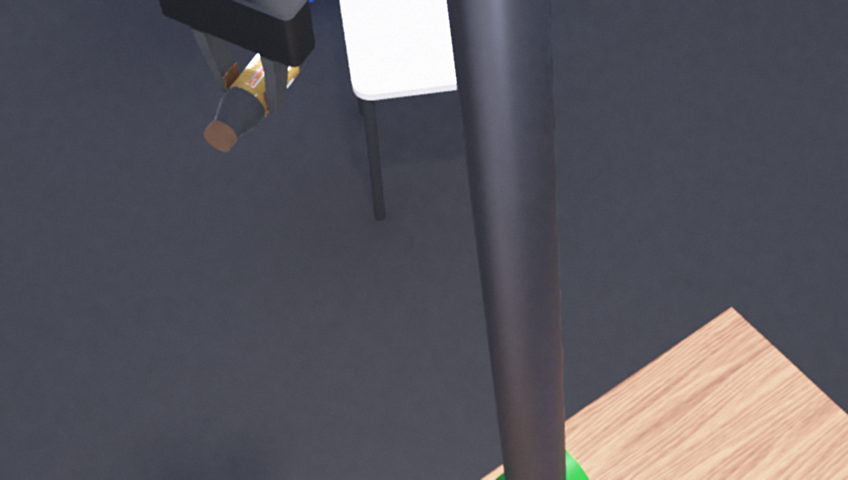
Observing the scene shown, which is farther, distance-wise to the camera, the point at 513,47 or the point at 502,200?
the point at 502,200

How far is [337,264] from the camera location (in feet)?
7.954

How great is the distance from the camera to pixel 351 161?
2.628 metres

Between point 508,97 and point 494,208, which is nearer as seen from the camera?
point 508,97

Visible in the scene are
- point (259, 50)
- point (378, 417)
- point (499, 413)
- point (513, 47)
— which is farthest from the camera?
point (378, 417)

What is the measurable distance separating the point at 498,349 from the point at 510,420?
0.297 ft

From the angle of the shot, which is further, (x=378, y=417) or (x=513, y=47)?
(x=378, y=417)

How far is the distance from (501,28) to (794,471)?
0.777 meters

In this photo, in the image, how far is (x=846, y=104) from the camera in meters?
2.703

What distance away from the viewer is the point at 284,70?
3.034 ft

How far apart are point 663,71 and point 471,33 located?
239.8 cm

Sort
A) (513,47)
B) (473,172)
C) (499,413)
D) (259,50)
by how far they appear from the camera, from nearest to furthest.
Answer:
(513,47) → (473,172) → (499,413) → (259,50)

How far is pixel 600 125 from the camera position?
268.1 cm

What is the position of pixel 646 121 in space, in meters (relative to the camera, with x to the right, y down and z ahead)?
(0.609, -0.325, 2.686)

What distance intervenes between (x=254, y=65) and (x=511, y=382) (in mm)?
428

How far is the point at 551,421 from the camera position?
79.5 centimetres

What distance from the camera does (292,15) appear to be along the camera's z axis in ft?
2.709

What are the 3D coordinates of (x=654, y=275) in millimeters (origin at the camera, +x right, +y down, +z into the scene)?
(559, 86, 2378)

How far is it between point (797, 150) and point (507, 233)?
2.200 m

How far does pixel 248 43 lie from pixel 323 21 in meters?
2.157

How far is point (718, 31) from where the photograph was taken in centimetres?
289.6

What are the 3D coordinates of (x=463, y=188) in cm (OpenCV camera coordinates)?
(10.3, -13.4, 256.0)

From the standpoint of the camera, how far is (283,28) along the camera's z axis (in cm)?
83.3
